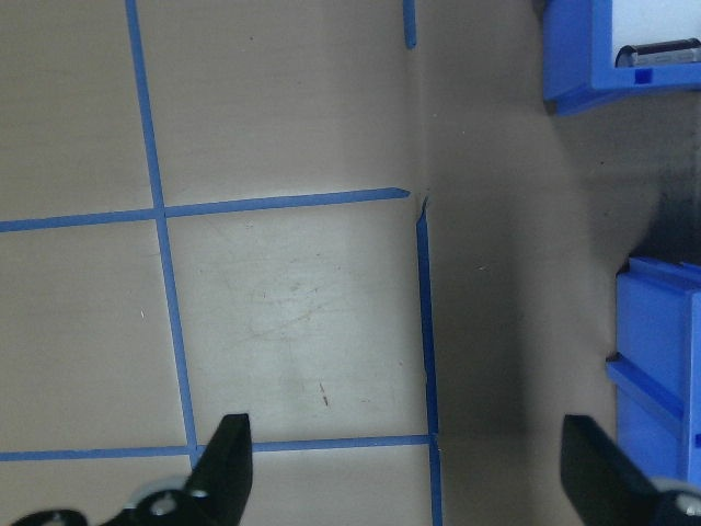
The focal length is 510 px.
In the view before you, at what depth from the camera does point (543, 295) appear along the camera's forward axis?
18.14 inches

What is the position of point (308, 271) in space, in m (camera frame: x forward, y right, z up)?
(0.472, -0.044, -0.007)

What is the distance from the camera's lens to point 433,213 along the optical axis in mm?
456

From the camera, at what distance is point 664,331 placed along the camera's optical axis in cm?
38.3

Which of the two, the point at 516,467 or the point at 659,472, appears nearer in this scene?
the point at 659,472

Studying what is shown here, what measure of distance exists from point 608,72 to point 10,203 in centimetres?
51.8

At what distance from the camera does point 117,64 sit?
0.454 meters

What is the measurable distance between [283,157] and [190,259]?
0.131 meters

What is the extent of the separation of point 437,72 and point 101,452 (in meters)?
0.493

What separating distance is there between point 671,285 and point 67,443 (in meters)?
0.576

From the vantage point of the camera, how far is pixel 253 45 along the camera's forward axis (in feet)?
1.457

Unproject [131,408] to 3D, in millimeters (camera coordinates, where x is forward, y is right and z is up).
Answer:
(507, -223, -145)

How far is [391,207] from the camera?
45.8cm

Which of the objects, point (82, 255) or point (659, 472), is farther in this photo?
point (82, 255)

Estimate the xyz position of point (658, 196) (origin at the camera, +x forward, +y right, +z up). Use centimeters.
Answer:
(44.0, 26.4, 5.8)

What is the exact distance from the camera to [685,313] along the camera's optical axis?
0.353m

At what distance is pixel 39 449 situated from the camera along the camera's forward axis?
522 mm

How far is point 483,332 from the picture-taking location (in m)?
0.470

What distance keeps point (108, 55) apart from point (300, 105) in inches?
7.04

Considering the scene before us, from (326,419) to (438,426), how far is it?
0.108 metres
